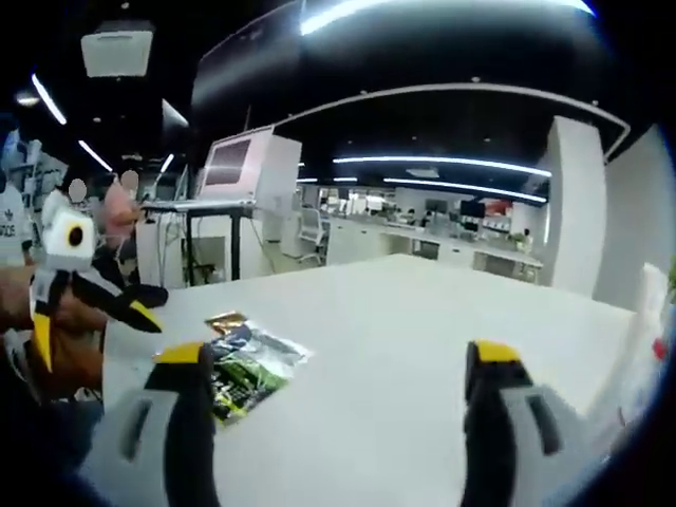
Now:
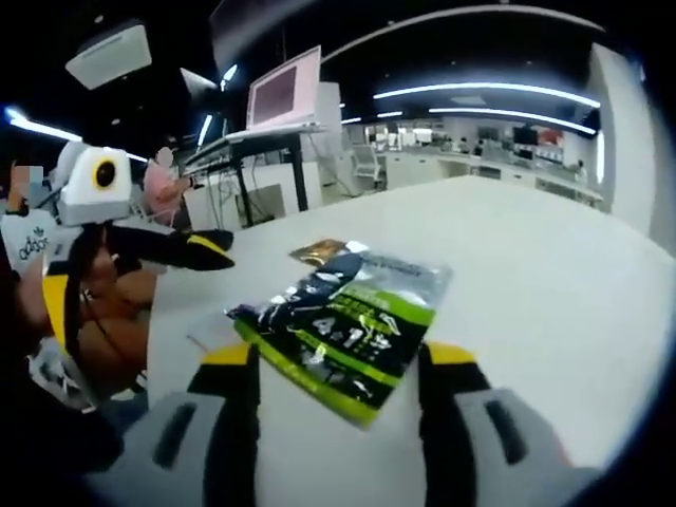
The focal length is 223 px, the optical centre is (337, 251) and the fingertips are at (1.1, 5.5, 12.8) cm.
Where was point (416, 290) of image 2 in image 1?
[281, 364]
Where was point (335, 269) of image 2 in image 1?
[231, 340]
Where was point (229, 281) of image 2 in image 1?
[156, 340]
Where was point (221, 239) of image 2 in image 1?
[157, 297]
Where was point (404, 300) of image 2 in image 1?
[269, 370]
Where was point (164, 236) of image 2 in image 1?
[113, 296]
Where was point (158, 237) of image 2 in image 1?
[109, 296]
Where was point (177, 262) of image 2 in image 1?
[122, 319]
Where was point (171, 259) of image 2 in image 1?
[117, 315]
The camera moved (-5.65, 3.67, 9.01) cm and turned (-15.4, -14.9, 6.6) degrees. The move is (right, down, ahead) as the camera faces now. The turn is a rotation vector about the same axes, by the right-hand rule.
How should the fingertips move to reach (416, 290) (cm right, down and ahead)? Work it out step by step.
Same point in image 1: (281, 364)
Lens distortion: too large to triangulate
Estimated depth ≈ 17.9 cm
Right of the camera ≈ 6.8 cm
Down from the camera ≈ 3.4 cm
Offset = (right, down, depth) - fingertips = (6.8, 3.4, 17.9) - (1.1, 5.5, 12.8) = (5.7, -2.1, 5.1) cm
Would closing now pinch that exact spot? no
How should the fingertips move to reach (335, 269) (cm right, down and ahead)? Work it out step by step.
Same point in image 1: (231, 340)
Lens distortion: too large to triangulate
Estimated depth ≈ 22.4 cm
Right of the camera = (x - centre x) × depth / focal length = (335 - 337) × 22.4 / 223 = -0.2 cm
Down from the camera = (y - centre y) × depth / focal length = (269 - 251) × 22.4 / 223 = 1.8 cm
Offset = (right, down, depth) - fingertips = (-0.2, 1.8, 22.4) - (1.1, 5.5, 12.8) = (-1.3, -3.7, 9.6) cm
Would closing now pinch that exact spot? no
